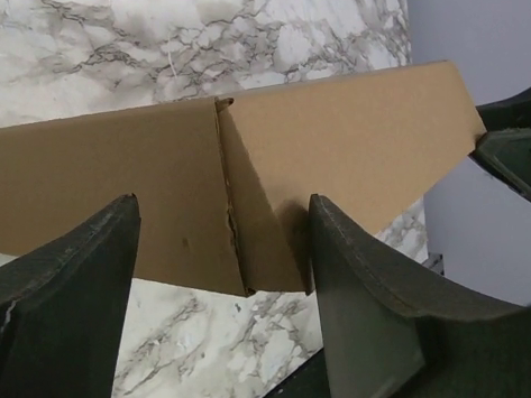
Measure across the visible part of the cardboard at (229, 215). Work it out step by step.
Physical size ~ 6.1 cm
Opposite edges: (212, 98), (242, 295)
Size in the image = sqrt((242 - 212)**2 + (295 - 98)**2) = 199 px
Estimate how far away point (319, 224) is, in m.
0.126
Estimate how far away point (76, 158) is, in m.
0.186
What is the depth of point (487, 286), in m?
0.824
